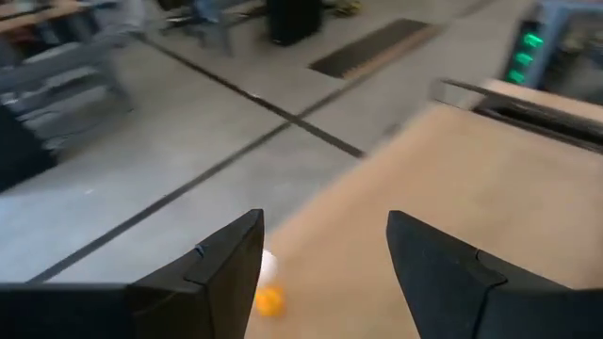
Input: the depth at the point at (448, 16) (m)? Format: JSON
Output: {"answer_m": 3.33}
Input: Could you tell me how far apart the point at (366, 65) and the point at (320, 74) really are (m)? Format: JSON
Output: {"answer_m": 0.42}
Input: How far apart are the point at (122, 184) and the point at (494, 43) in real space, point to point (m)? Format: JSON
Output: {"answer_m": 3.23}
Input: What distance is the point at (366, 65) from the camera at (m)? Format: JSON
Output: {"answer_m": 2.70}
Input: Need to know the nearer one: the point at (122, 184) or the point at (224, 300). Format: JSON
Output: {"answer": "point at (224, 300)"}
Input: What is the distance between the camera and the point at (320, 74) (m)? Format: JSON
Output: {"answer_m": 2.67}
